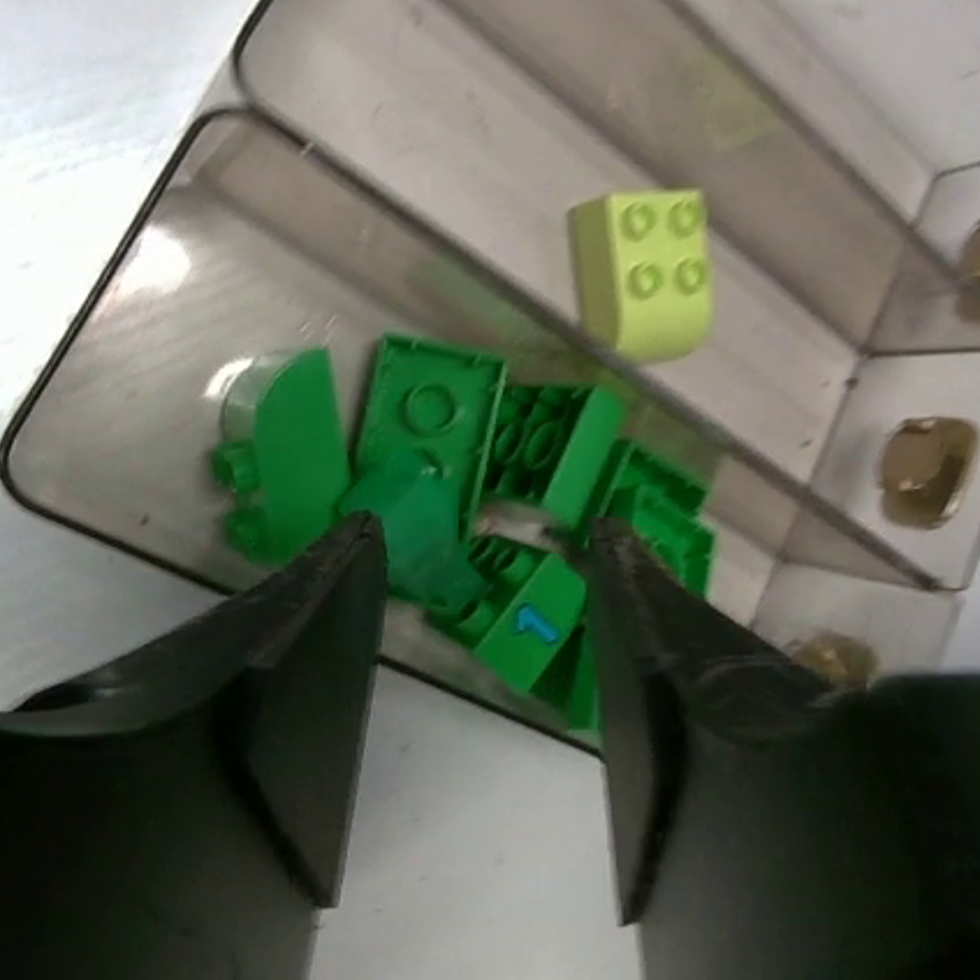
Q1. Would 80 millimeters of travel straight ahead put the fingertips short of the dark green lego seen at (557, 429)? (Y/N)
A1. N

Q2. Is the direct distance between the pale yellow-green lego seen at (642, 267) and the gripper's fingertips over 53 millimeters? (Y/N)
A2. Y

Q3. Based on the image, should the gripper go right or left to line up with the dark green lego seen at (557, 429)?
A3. right

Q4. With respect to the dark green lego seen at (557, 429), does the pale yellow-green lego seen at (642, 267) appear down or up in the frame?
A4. up

